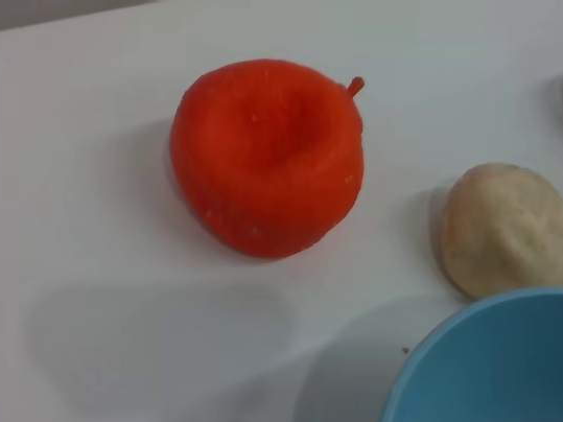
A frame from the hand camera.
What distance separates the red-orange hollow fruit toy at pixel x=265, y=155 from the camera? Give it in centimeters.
24.8 centimeters.
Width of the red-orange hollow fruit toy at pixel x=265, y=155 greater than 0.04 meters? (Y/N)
Y.
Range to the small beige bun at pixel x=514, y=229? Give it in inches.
10.5 inches.
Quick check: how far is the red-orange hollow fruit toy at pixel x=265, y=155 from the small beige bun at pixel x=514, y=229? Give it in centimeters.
10.9 centimeters.
